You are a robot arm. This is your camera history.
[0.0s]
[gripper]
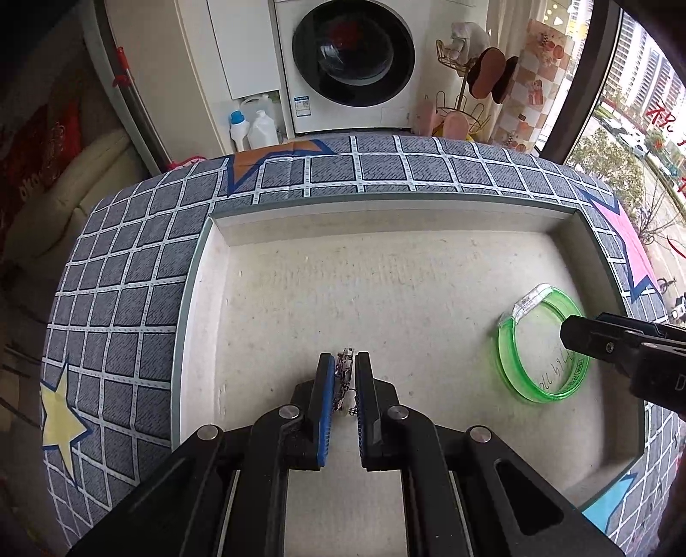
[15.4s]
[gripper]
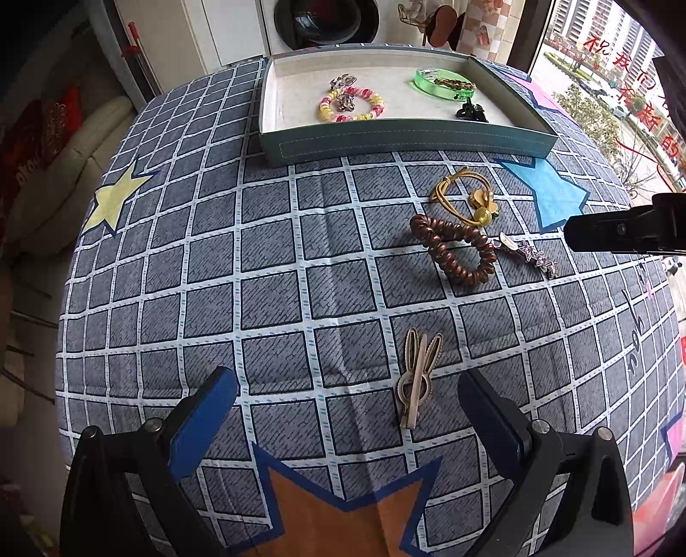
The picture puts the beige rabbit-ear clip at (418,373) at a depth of 13.5 cm.
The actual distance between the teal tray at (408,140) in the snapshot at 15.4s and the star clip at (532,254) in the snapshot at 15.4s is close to 13.0 cm.
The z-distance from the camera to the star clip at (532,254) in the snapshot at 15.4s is 15.3 cm.
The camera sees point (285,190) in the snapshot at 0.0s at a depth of 20.1 cm.
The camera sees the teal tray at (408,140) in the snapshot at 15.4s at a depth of 18.3 cm.
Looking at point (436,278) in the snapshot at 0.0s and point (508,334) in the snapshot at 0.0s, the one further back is point (436,278) in the snapshot at 0.0s.
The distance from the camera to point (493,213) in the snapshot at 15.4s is 17.1 cm.
